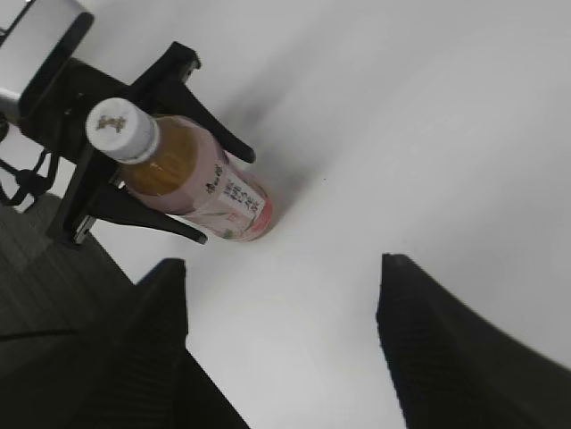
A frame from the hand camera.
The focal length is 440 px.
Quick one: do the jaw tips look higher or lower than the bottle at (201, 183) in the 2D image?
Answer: lower
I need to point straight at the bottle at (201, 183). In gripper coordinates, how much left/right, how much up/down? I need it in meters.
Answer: left by 0.048 meters, then down by 0.030 meters
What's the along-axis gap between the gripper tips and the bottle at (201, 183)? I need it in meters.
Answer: 0.150 meters
